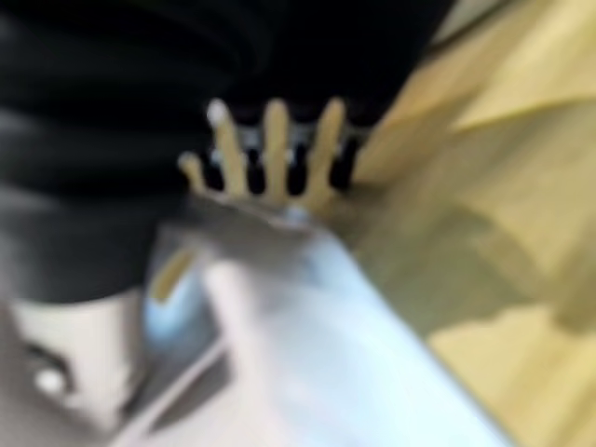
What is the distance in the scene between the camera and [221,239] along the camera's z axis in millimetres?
120

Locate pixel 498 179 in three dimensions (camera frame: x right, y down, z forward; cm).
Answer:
(8.6, -2.3, 11.8)

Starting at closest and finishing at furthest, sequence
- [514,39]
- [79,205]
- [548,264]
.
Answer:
[79,205] → [548,264] → [514,39]

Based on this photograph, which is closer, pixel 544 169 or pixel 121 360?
pixel 544 169

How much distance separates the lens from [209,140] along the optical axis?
7.1 centimetres

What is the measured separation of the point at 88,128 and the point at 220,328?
7.9 centimetres

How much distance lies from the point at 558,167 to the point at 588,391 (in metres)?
0.074

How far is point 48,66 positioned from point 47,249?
0.050m

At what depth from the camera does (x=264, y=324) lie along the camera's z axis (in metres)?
0.095

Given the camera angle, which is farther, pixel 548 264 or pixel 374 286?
pixel 374 286

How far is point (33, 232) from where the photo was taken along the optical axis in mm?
73

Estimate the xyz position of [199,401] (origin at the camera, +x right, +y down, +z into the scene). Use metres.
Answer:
(-0.030, 0.058, 0.104)

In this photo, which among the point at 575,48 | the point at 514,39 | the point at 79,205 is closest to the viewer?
the point at 79,205

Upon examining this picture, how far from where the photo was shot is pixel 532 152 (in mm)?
113

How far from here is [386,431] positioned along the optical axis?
3.02 inches

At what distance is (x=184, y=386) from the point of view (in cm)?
11.5

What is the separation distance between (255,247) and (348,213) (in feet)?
0.274

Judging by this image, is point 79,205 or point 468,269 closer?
point 79,205

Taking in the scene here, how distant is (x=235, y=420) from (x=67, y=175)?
0.079m

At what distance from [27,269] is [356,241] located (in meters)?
0.138

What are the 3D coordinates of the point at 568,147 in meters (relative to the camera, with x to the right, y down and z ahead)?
(0.101, -0.032, 0.103)

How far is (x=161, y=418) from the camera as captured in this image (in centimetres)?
11.5

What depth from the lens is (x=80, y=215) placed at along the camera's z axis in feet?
0.231
